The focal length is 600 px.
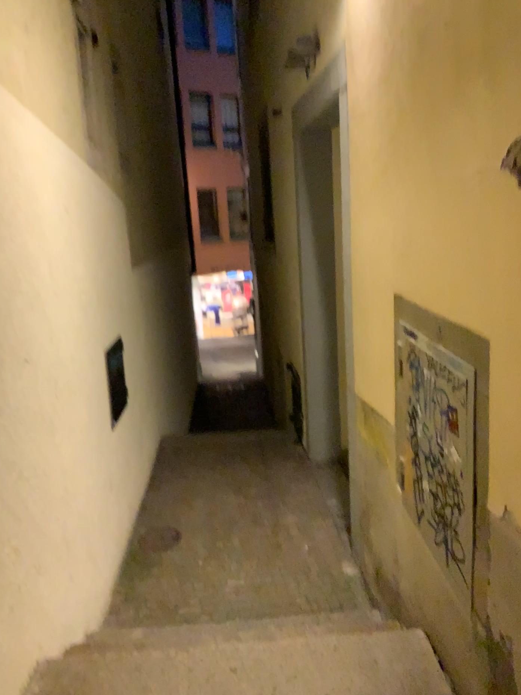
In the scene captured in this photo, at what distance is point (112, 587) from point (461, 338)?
2.62 m

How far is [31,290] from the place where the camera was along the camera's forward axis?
2289mm

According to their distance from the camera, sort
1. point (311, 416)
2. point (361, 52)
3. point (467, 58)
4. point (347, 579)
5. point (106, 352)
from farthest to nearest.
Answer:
point (311, 416) > point (106, 352) > point (347, 579) > point (361, 52) > point (467, 58)

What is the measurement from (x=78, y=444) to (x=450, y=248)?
2.04 m

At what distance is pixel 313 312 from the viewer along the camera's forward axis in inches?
181

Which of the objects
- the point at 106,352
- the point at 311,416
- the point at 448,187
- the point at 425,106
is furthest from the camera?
the point at 311,416

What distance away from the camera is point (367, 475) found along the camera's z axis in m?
3.06

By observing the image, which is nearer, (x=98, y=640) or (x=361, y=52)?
(x=98, y=640)

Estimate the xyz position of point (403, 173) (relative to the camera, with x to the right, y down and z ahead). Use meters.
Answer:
(0.49, -0.59, 2.03)

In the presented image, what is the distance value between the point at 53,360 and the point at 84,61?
1.95 metres

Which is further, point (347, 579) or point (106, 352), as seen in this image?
point (106, 352)

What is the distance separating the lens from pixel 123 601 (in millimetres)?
3289

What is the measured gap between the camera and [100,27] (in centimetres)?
374

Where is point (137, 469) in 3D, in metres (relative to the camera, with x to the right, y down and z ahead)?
(-0.91, 0.91, 4.45)

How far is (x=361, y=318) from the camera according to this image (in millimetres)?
2880

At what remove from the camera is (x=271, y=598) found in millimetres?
3202

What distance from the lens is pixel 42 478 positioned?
7.53ft

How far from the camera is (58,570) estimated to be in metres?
2.45

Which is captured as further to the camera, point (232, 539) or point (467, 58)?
point (232, 539)

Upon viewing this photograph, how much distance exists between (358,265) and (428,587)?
1479 millimetres

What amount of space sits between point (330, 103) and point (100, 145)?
57.5 inches

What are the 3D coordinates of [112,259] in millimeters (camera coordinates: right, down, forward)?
(-1001, -591, 4032)

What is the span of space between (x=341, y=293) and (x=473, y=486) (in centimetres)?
228
